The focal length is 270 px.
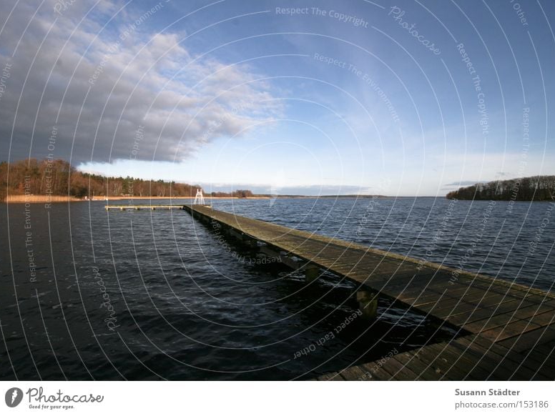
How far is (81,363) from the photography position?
705 centimetres

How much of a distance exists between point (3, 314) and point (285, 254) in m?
11.9

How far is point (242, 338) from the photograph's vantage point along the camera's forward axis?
8.55 meters

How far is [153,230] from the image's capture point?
3361 centimetres

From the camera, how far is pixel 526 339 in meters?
5.99

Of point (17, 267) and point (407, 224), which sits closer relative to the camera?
point (17, 267)

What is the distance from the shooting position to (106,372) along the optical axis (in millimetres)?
6759

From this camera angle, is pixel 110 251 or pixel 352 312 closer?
pixel 352 312

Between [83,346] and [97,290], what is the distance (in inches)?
211

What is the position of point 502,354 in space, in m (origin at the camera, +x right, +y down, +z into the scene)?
(4.52, 2.96, 5.49)

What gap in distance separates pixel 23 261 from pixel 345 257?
19.6 meters

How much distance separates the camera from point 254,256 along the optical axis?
20649 millimetres

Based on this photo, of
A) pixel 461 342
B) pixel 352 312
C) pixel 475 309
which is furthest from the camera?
pixel 352 312

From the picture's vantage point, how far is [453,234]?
32.8 metres

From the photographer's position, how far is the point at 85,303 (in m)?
11.0

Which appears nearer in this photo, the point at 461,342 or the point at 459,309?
the point at 461,342

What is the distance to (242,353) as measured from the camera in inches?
303

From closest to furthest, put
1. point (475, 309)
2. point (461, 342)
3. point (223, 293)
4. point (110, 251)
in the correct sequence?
point (461, 342) → point (475, 309) → point (223, 293) → point (110, 251)

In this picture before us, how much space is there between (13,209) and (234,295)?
2897 inches

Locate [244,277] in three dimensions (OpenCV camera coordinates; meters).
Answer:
(-1.87, 3.93, 15.29)

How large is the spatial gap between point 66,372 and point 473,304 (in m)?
11.0

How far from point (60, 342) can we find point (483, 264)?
895 inches

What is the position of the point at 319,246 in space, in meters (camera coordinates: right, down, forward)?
(2.49, 2.33, 16.21)
